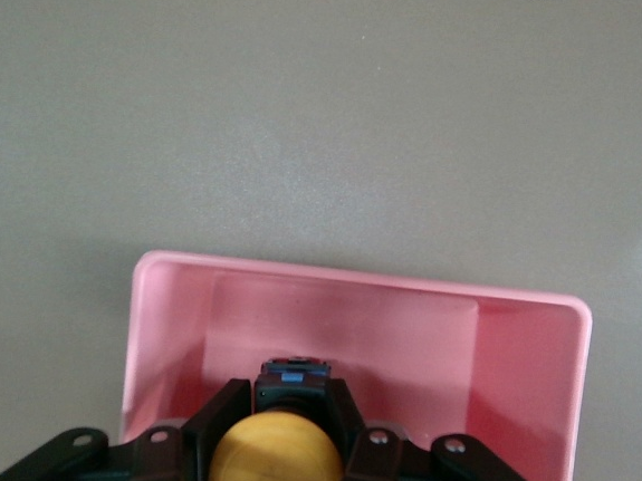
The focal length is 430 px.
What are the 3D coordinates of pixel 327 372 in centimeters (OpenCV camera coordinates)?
(0.3, 5.3, 17.2)

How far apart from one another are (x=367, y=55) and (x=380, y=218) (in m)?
0.08

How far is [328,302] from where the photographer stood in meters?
0.20

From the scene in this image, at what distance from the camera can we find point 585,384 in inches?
8.13

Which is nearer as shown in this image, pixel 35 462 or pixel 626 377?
pixel 35 462

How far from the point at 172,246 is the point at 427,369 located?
0.13 metres

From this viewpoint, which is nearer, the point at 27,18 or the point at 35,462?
the point at 35,462

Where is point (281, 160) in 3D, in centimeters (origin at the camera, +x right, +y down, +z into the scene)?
(-1.8, -3.8, 20.3)

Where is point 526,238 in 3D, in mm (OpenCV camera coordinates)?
(98, -1, 206)

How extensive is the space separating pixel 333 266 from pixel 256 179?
0.06 metres

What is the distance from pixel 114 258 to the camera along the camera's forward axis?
20.1cm

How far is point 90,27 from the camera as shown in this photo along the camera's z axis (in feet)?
0.66

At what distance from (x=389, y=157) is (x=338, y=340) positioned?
89 mm

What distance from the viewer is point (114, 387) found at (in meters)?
0.20

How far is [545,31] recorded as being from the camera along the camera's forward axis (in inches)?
8.13

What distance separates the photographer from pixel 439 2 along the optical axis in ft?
0.67

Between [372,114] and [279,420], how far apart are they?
14.2cm

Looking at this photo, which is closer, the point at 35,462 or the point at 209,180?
the point at 35,462

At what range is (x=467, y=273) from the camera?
205 millimetres

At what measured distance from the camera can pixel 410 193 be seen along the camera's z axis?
20.5 cm

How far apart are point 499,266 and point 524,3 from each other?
0.13 m
